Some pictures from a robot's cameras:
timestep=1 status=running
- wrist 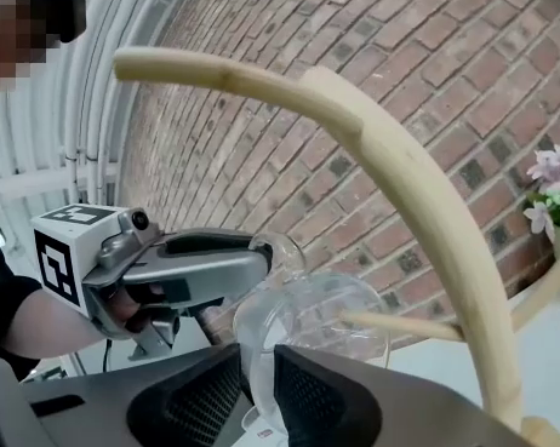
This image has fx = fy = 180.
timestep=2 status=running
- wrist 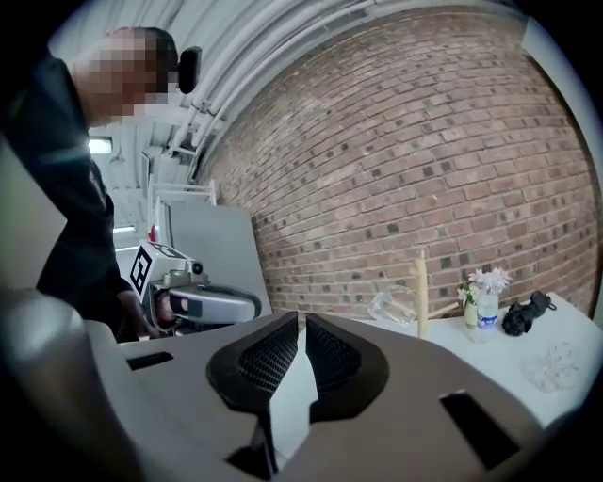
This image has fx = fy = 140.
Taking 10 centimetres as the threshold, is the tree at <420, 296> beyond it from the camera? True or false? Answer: true
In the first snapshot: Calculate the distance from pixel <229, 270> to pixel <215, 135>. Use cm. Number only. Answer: 57.5
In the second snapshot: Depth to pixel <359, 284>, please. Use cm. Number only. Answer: 62.1
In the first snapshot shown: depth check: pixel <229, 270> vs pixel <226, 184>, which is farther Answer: pixel <226, 184>
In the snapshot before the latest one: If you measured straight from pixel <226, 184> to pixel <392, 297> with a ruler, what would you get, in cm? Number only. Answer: 53.3
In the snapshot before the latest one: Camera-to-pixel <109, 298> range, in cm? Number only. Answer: 9.6
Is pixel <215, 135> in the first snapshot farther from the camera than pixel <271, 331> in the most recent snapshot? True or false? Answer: true
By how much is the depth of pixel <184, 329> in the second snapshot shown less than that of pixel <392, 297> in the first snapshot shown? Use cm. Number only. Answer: 20.4
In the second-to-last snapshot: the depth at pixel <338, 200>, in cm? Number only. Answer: 38.7
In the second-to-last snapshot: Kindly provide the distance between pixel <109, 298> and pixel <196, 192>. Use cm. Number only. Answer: 60.6
